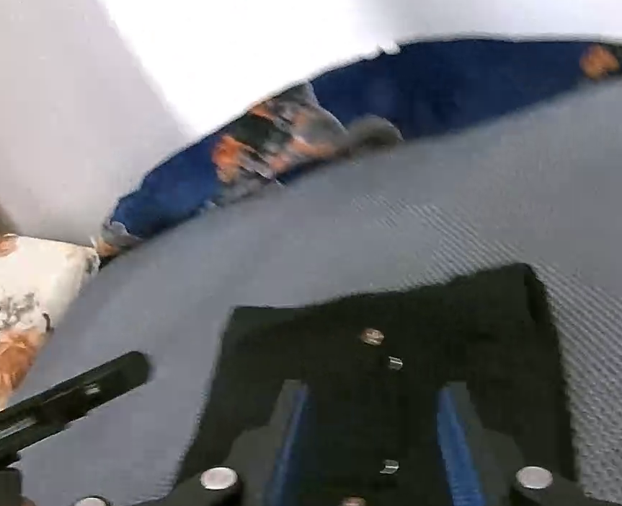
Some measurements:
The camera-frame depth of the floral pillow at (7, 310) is 75.0 centimetres.
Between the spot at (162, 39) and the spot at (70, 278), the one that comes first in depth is the spot at (162, 39).
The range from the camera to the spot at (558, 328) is 25.6 centimetres.
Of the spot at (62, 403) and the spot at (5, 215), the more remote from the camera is the spot at (5, 215).
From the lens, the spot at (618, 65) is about 42.7 centimetres away.
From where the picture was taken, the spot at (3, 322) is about 72.7 centimetres away.
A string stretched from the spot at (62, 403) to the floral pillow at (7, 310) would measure 75.5 centimetres.
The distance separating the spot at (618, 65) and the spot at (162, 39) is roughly 69.2 centimetres.
